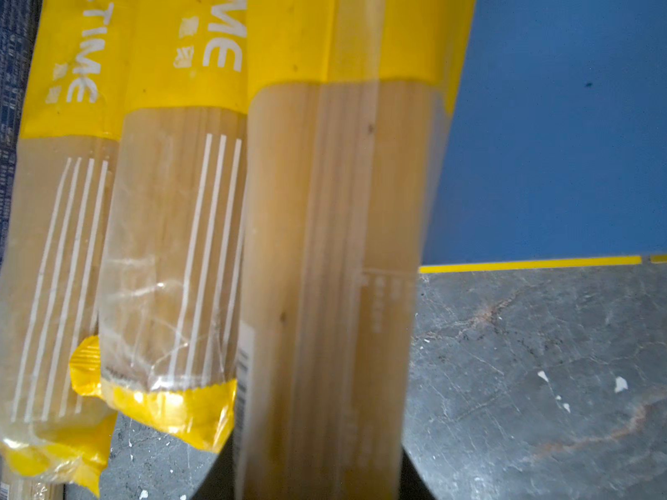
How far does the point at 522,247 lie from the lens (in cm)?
11.4

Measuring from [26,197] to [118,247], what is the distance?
67mm

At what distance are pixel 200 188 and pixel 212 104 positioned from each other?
0.106ft

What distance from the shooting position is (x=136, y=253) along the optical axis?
0.101 m

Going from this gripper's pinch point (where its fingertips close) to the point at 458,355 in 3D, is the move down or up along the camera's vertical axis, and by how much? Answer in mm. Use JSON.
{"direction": "down", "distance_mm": 33}

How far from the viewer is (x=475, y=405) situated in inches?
9.39

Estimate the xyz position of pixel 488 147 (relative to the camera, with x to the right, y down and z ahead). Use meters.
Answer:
(0.062, -0.039, 0.119)

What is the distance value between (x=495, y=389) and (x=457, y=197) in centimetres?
18.9

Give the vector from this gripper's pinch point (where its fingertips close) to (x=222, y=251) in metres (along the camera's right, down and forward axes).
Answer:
(-0.033, -0.050, 0.007)

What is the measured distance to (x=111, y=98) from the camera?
127 millimetres

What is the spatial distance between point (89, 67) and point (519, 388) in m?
0.341

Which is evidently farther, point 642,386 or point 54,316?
point 642,386

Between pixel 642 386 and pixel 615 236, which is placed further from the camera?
pixel 642 386

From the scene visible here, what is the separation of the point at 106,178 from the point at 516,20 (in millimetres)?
189

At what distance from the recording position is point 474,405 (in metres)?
0.239

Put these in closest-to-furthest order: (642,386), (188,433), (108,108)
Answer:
(188,433)
(108,108)
(642,386)

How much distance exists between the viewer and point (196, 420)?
0.097 meters

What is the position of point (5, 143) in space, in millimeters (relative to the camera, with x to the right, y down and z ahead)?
(-183, -56, 141)

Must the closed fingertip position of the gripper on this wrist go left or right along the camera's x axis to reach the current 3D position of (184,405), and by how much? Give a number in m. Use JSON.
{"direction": "left", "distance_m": 0.044}

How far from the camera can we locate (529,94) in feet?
0.384

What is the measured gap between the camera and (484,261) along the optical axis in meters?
0.117

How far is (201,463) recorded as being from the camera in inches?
11.05

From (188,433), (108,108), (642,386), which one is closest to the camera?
(188,433)

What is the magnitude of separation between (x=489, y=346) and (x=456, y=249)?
0.534 feet

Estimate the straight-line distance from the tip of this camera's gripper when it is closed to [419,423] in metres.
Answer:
0.193

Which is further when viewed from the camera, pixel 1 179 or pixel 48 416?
pixel 1 179

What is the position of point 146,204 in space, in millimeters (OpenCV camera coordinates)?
(-73, -17, 104)
